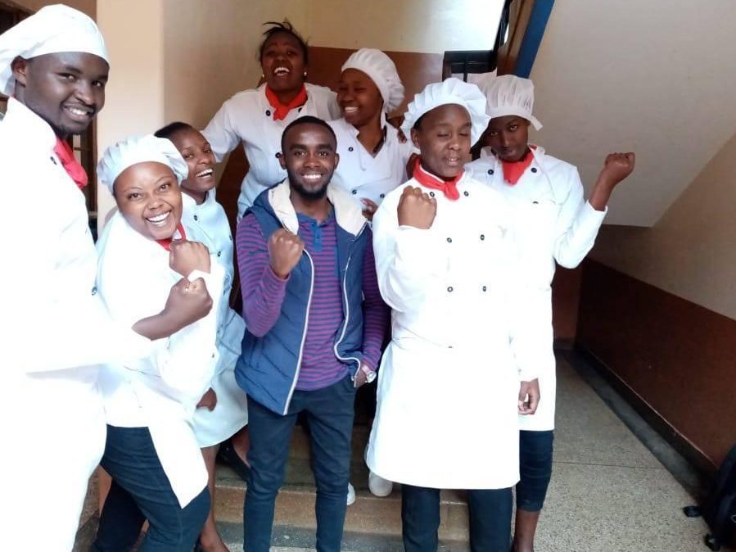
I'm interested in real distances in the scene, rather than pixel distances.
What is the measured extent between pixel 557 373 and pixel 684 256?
144cm

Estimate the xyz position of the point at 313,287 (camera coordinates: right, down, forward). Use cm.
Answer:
(-16, 3, 188)

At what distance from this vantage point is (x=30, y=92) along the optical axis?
4.30ft

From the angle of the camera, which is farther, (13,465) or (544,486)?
(544,486)

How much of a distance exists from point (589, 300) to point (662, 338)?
1.21 m

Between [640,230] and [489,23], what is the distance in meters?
2.28

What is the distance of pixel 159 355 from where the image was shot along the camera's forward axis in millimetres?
1505

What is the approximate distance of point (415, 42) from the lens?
5259 millimetres

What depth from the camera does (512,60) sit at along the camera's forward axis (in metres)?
2.90

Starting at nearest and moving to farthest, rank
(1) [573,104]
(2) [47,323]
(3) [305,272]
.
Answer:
(2) [47,323] < (3) [305,272] < (1) [573,104]

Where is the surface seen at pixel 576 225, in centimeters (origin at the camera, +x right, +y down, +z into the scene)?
(72, -17, 213)

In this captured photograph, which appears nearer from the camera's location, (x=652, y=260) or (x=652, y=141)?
(x=652, y=141)

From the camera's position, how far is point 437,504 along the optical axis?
2.03 meters

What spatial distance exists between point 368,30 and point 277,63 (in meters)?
2.96

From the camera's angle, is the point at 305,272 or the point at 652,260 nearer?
the point at 305,272

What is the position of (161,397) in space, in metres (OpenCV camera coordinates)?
(-0.53, 0.31, 1.59)

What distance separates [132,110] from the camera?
2241 mm

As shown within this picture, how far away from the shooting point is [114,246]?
1.55 meters

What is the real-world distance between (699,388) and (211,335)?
2.88 m

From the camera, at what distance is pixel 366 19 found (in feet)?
17.2

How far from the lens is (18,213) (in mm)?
1172

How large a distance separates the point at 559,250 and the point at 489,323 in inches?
19.4

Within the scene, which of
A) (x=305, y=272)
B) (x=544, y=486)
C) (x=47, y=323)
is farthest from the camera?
(x=544, y=486)
